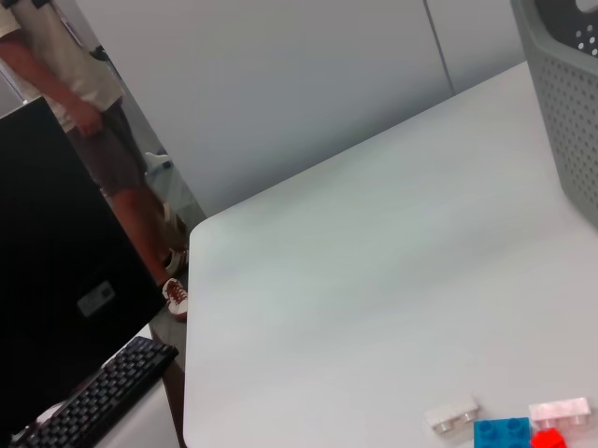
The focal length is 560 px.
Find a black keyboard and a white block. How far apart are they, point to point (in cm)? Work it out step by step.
Black keyboard: pixel (84, 420), depth ~ 81.9 cm
White block: pixel (462, 411), depth ~ 35.0 cm
Gap in the image plane ~ 44.3 cm
Depth gap = 81.9 - 35.0 = 46.9 cm
Distance = sqrt(gap in the image plane**2 + depth gap**2) = sqrt(44.3**2 + 46.9**2) = 64.5 cm
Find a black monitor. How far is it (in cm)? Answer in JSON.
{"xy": [79, 293], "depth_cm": 75.6}
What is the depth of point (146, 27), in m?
0.69
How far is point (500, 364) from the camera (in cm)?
37.2
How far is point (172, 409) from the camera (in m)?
0.82
